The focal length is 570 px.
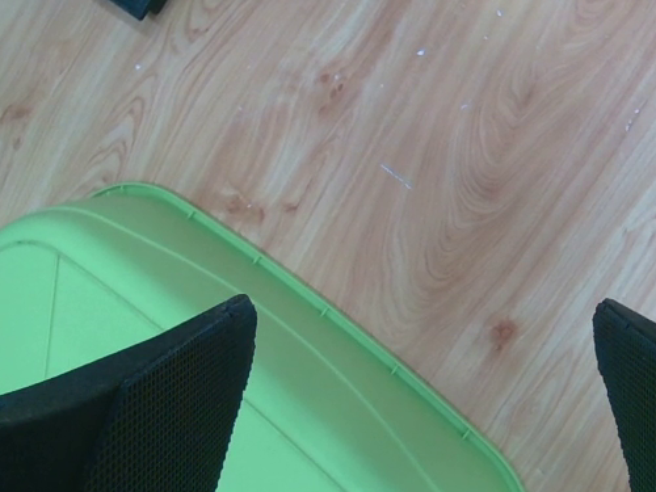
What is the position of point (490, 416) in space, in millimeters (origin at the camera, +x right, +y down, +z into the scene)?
(87, 92, 296)

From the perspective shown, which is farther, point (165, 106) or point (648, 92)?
point (165, 106)

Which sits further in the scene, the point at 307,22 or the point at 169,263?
the point at 307,22

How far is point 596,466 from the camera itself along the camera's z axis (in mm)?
275

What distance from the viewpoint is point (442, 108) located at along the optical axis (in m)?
0.307

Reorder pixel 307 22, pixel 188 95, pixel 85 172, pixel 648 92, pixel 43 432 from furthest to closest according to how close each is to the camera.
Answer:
1. pixel 85 172
2. pixel 188 95
3. pixel 307 22
4. pixel 648 92
5. pixel 43 432

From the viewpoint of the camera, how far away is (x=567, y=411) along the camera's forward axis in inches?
11.07

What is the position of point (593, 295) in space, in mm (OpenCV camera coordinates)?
(138, 26, 277)

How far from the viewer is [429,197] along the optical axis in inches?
12.19

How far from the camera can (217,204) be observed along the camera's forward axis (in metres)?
0.359

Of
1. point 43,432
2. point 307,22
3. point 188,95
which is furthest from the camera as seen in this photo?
point 188,95

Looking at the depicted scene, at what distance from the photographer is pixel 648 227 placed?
0.875 ft

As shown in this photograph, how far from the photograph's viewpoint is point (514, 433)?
29.1 cm

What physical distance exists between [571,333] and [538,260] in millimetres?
42

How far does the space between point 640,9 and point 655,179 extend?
3.51 inches

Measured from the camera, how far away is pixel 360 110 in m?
0.325

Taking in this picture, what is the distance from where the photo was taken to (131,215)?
1.086 ft

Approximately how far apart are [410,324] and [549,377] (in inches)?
3.14

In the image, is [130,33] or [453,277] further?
[130,33]

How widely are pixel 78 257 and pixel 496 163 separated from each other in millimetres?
215

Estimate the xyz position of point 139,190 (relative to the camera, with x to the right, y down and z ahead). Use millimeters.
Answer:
(-115, -34, 376)

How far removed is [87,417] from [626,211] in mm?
267
